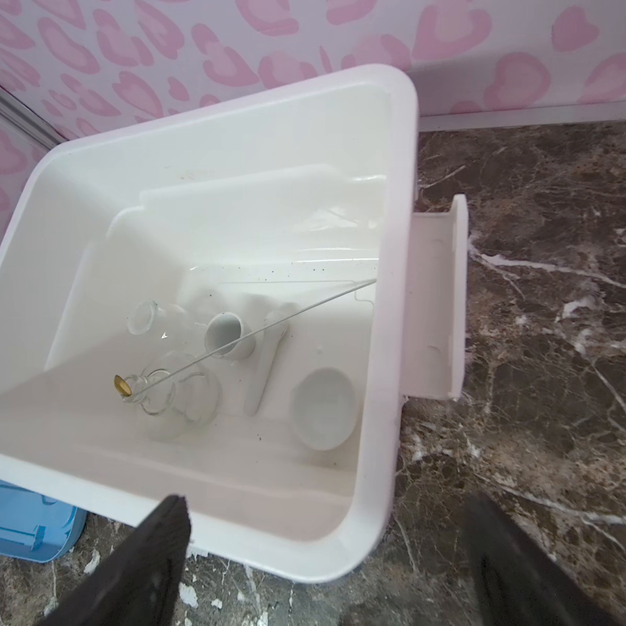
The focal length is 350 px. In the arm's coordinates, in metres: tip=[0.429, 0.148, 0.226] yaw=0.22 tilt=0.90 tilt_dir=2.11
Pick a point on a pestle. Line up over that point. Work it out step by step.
Pestle: at (265, 373)
Going straight down, the gripper lands at: (360, 499)
Offset right in the image ≈ -0.137 m
Offset up in the image ≈ 0.088 m
Image right, in the arm's axes = (cos(yaw), sin(yaw)) = (cos(0.22), sin(0.22)) = (0.976, 0.218)
Image up, in the arm's axes = (-sin(yaw), cos(yaw)) = (-0.218, 0.976)
Move = offset right × image right + offset up × image up = -0.137 × (0.976, 0.218) + 0.088 × (-0.218, 0.976) = (-0.153, 0.056) m
Goal = tip + move = (0.429, 0.148) + (-0.153, 0.056) = (0.276, 0.204) m
Length of the move = √((-0.153)² + 0.056²) = 0.163 m
Lined up already (within 0.02 m)? 0.163 ≥ 0.02, so no
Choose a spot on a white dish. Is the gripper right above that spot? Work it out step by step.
White dish: at (324, 407)
Going straight down, the gripper lands at: (360, 499)
Offset right in the image ≈ -0.069 m
Offset up in the image ≈ 0.051 m
Image right, in the arm's axes = (cos(yaw), sin(yaw)) = (cos(0.22), sin(0.22)) = (0.976, 0.218)
Image up, in the arm's axes = (-sin(yaw), cos(yaw)) = (-0.218, 0.976)
Move = offset right × image right + offset up × image up = -0.069 × (0.976, 0.218) + 0.051 × (-0.218, 0.976) = (-0.078, 0.035) m
Goal = tip + move = (0.429, 0.148) + (-0.078, 0.035) = (0.351, 0.183) m
Length of the move = √((-0.078)² + 0.035²) = 0.085 m
Lined up (within 0.02 m)? 0.085 ≥ 0.02, so no
